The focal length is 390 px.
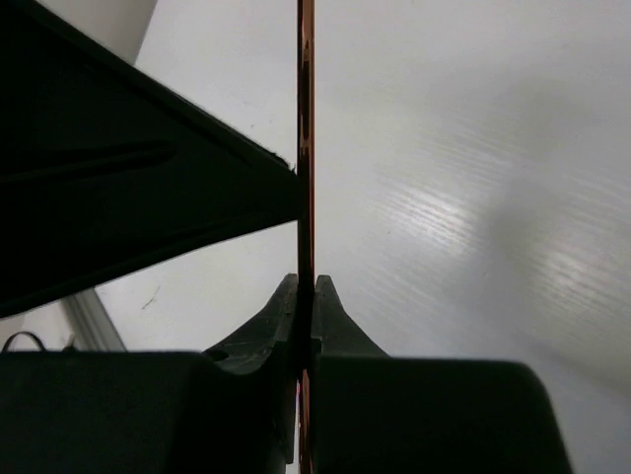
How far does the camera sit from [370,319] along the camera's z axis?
23.8 centimetres

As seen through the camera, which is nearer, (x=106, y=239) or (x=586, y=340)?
(x=106, y=239)

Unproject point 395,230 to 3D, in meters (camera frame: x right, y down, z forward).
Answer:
(0.044, -0.002, 0.237)

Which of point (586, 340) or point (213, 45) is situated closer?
point (586, 340)

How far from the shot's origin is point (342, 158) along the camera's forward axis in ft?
0.90

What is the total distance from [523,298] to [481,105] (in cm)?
10.7

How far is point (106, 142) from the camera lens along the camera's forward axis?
0.261 ft

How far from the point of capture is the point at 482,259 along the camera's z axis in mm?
202

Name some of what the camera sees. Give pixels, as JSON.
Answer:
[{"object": "chopstick", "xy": [307, 129]}]

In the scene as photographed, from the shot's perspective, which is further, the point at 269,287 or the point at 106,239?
the point at 269,287

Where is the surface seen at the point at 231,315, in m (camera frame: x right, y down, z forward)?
(-0.078, 0.068, 0.323)

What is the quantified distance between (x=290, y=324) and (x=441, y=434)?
68mm

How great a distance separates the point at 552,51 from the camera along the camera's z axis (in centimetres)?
19.5

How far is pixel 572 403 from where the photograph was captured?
0.17 m

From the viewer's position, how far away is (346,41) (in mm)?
288

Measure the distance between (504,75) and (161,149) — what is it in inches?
7.68

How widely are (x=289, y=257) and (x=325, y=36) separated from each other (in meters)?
0.18

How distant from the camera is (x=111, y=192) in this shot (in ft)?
0.27
